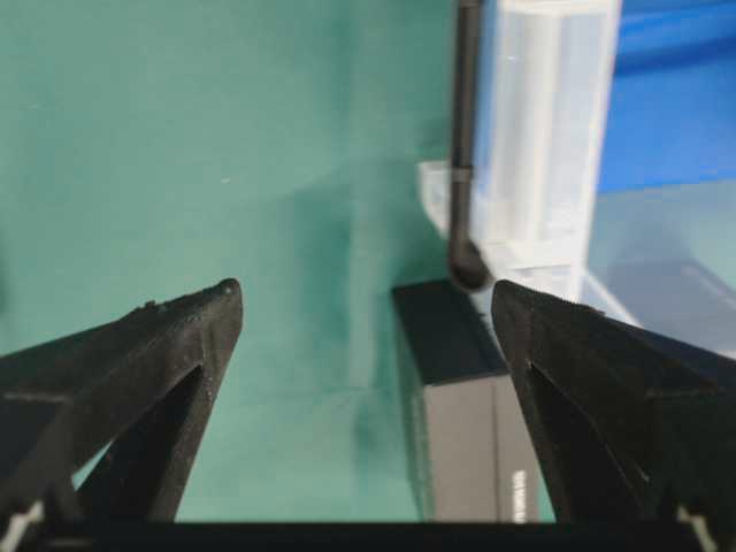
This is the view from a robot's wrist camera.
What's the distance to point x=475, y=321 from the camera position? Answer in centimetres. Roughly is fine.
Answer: 35 centimetres.
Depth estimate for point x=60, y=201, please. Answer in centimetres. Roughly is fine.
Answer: 34 centimetres.
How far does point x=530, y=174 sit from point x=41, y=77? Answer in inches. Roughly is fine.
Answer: 9 inches.
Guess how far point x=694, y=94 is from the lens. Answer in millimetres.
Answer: 347 millimetres.
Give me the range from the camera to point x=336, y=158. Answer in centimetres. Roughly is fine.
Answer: 35 centimetres.
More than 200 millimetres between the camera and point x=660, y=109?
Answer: Yes.
